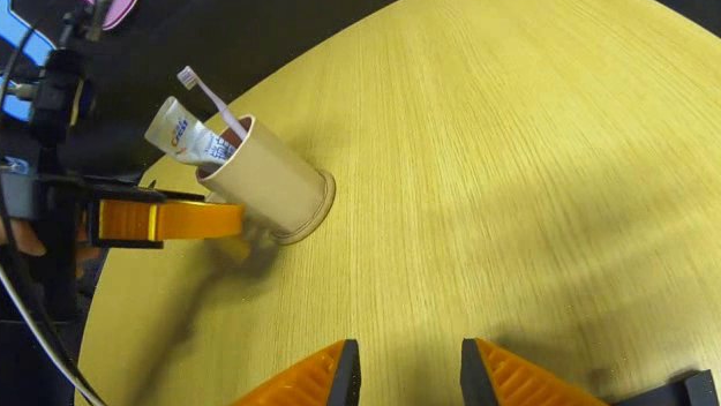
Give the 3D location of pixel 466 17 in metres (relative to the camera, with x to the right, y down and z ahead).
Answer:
(0.129, -0.261, 0.394)

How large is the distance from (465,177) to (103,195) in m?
0.252

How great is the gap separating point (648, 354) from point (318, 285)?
0.232 m

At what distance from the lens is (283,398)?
10.3cm

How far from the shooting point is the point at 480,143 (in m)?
0.263

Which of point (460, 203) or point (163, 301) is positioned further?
point (163, 301)

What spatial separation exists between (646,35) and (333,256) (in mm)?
339

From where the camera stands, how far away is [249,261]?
36.4 centimetres

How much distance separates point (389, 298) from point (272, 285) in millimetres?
128

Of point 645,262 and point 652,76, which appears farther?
point 652,76

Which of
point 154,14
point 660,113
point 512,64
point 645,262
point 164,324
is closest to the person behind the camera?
point 645,262

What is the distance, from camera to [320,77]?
53.6 cm

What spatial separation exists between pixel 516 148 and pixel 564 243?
9.1 cm

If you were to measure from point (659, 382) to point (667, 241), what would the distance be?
8.1 cm

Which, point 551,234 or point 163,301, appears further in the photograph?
point 163,301

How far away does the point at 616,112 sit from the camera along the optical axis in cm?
19.8

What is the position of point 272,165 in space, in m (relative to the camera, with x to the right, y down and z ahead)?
(-0.072, -0.034, 0.295)

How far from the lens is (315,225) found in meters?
0.326

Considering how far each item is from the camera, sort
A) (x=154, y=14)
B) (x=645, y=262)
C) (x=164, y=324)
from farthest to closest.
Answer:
1. (x=154, y=14)
2. (x=164, y=324)
3. (x=645, y=262)

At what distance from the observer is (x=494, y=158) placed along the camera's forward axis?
0.810 ft

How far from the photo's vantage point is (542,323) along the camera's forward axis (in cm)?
16.3

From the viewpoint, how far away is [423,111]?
331 mm

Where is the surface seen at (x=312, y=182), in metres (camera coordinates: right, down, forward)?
(-0.043, -0.020, 0.328)
